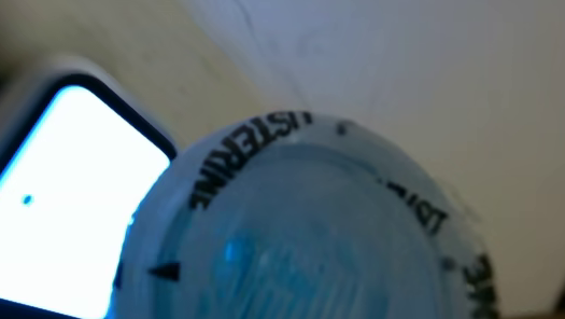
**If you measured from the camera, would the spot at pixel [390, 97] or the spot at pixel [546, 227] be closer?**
the spot at pixel [390, 97]

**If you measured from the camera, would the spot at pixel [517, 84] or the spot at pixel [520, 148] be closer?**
the spot at pixel [517, 84]

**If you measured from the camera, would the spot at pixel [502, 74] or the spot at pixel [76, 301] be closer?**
the spot at pixel [76, 301]

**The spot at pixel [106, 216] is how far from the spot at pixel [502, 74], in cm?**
About 21.7 cm, straight-line.

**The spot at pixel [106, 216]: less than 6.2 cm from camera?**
No

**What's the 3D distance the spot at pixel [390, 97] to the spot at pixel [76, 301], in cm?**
I'd say 18.2 cm.

